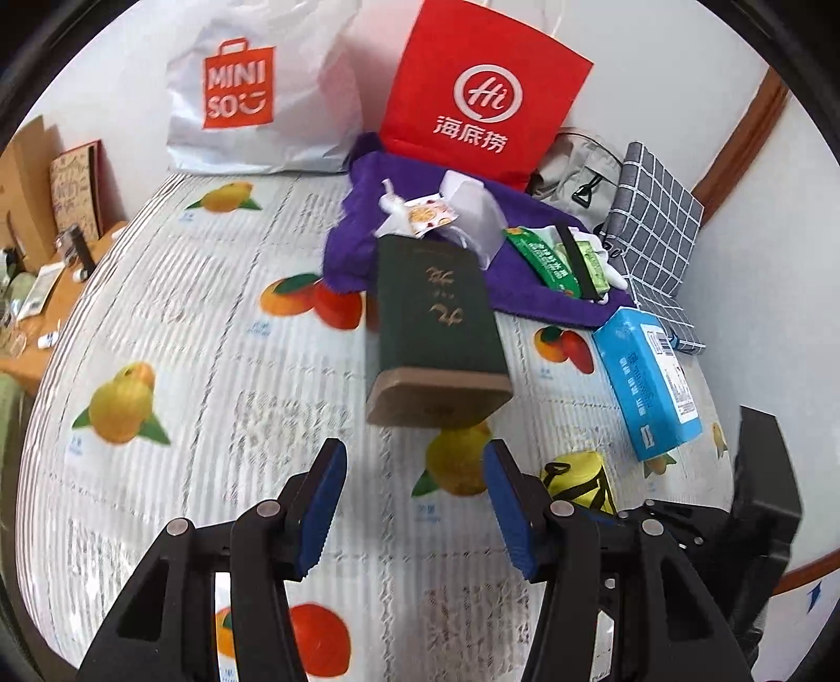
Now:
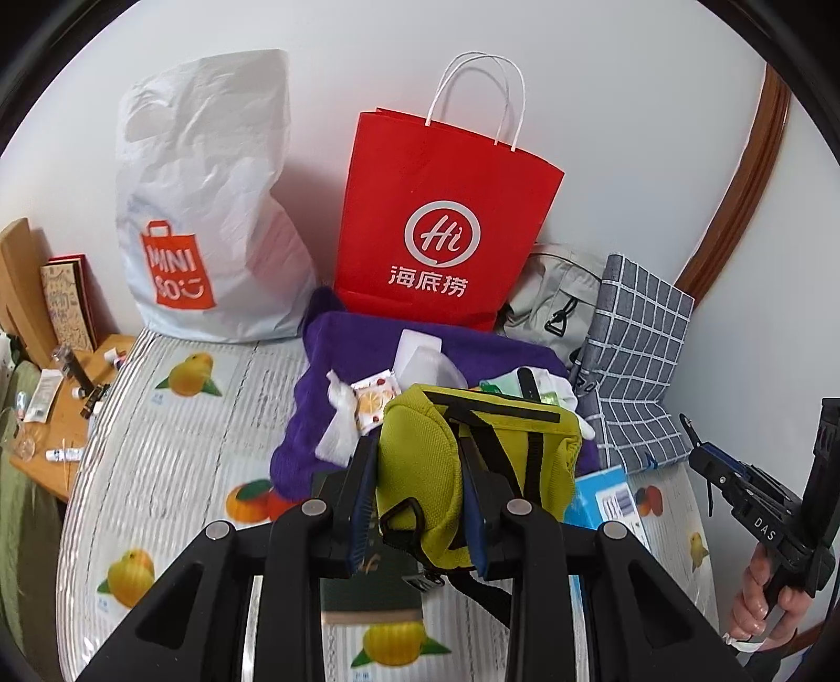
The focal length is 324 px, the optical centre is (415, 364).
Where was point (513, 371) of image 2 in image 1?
[547, 227]
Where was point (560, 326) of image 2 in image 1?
[586, 198]
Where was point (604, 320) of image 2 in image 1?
[627, 193]
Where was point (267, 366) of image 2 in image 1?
[310, 191]
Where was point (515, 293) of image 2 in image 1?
[544, 166]
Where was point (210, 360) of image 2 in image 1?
[250, 186]
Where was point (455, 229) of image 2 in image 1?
[500, 90]
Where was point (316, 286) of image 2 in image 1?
[361, 133]
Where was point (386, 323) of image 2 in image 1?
[429, 166]
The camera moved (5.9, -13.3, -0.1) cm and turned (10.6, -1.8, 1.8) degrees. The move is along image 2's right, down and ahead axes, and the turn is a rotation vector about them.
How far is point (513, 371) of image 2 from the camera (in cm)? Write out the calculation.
Match in image 1: (547, 227)
Lens distortion: too large to triangulate
Depth ≈ 42.3 cm
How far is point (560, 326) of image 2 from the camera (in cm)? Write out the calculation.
Match in image 1: (586, 198)
Lens distortion: too large to triangulate
Depth ≈ 44.3 cm
